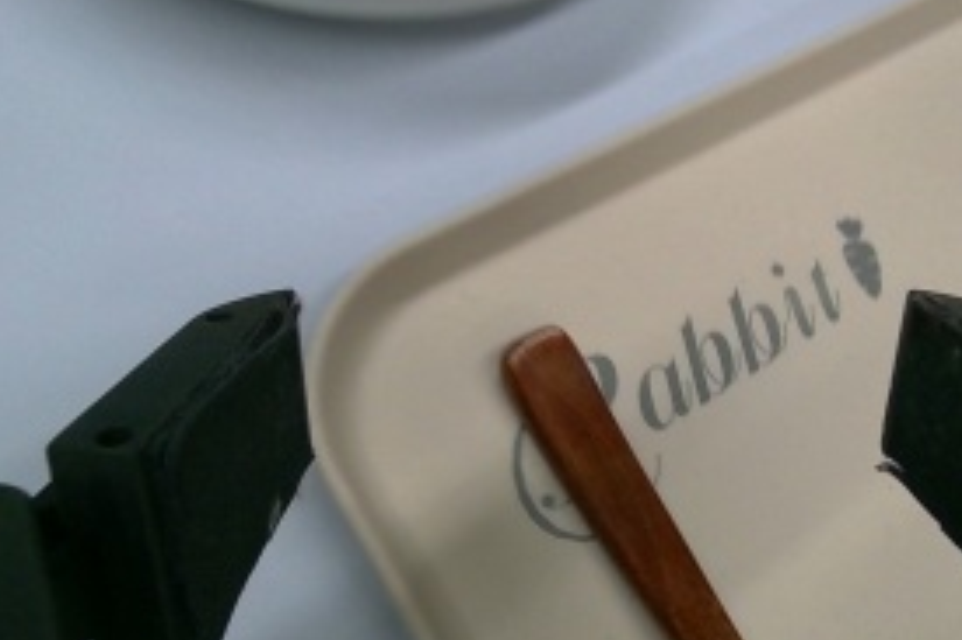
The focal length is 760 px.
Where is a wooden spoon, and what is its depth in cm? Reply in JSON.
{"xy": [645, 533], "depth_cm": 14.3}
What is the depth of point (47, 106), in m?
0.163
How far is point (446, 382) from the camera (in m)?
0.150
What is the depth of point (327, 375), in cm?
13.9
